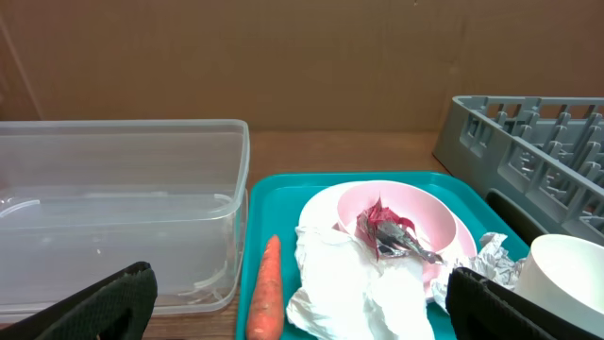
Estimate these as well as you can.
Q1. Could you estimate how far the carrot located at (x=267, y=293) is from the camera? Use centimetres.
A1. 25.2

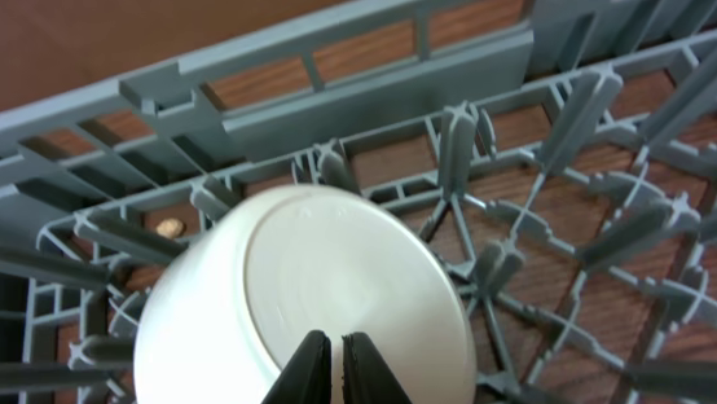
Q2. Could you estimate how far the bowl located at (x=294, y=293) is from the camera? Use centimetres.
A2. 11.8

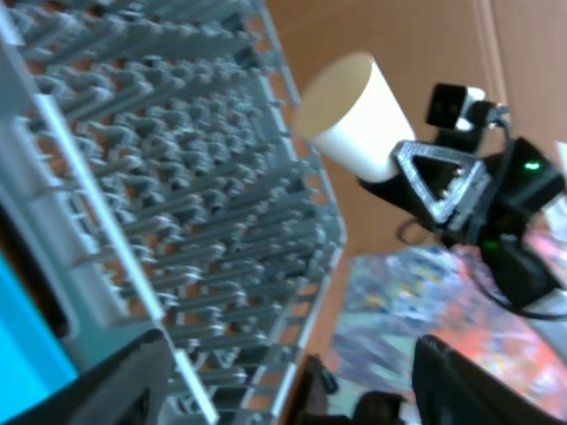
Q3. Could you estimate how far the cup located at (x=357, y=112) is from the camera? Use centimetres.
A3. 27.1

